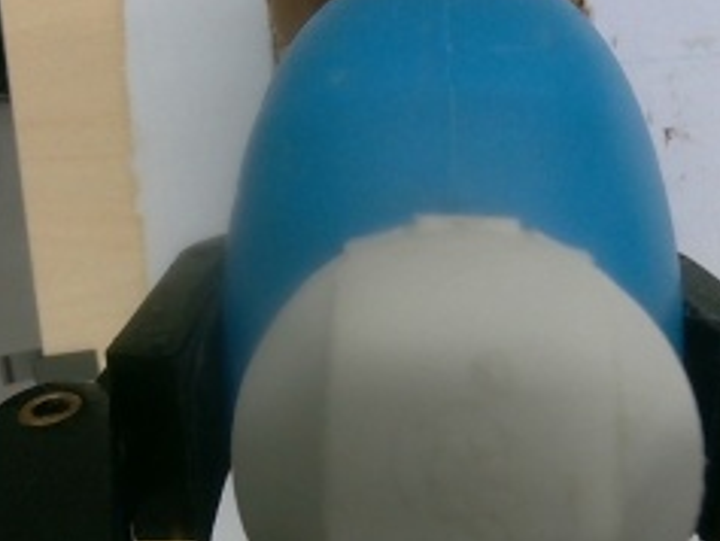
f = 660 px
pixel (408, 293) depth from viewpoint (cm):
6.0
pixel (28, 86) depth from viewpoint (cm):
40.7
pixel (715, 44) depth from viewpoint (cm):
34.7
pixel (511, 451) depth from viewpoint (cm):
5.6
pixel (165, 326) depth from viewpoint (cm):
7.7
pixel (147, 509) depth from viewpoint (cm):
7.7
